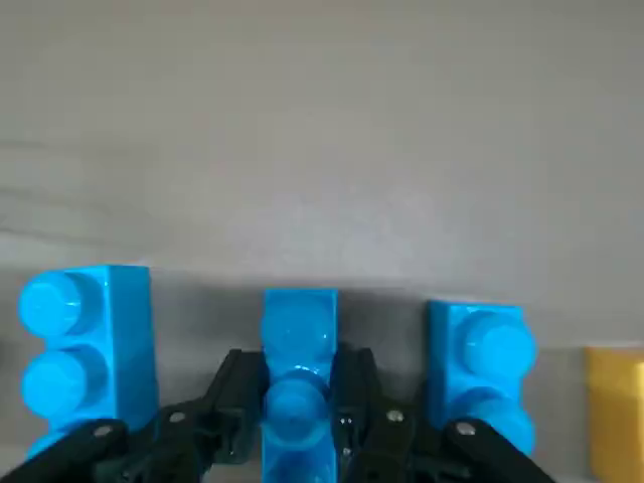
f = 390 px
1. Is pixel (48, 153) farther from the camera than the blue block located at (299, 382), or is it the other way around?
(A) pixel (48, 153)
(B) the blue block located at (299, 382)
A
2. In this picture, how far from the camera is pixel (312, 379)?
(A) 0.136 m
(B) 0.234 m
A
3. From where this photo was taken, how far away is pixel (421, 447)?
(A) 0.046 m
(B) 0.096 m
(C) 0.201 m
B
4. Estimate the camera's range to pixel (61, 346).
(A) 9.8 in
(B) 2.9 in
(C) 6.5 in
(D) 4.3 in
C
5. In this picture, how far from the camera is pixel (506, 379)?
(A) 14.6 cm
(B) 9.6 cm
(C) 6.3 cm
A
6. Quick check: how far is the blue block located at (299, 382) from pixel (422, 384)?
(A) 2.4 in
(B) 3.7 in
B
